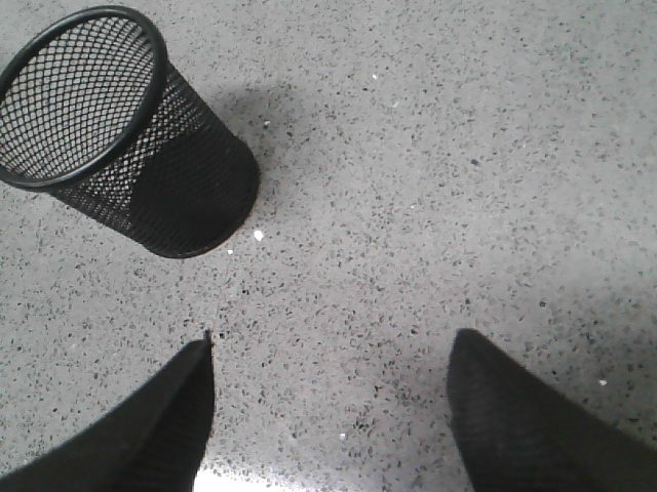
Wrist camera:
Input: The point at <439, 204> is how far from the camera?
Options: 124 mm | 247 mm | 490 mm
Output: 247 mm
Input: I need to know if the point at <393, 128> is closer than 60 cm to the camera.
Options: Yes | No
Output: Yes
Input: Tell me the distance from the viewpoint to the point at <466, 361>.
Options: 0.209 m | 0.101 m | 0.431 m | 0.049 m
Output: 0.101 m
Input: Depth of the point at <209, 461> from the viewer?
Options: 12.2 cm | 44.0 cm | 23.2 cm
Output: 23.2 cm
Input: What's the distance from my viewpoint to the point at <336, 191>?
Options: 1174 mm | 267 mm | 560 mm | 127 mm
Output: 267 mm
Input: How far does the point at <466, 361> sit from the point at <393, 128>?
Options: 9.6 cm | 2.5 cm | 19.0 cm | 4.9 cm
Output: 19.0 cm
